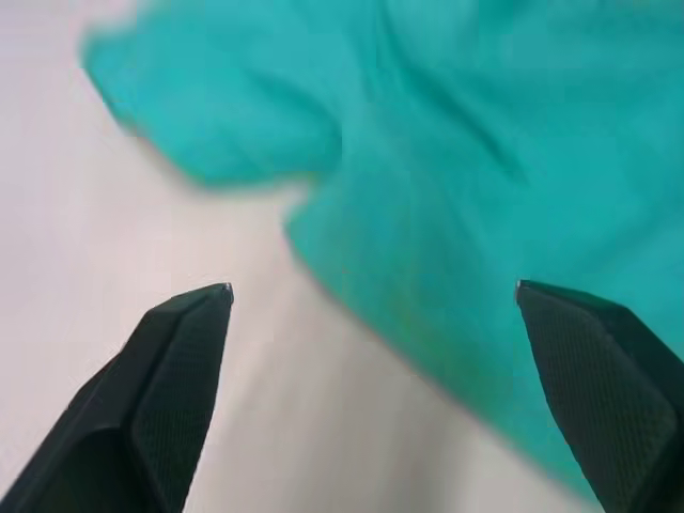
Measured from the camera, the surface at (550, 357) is 87 mm away.
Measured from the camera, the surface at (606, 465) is 69 mm away.
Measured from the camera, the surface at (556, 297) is 86 mm away.
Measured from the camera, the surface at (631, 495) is 63 mm away.
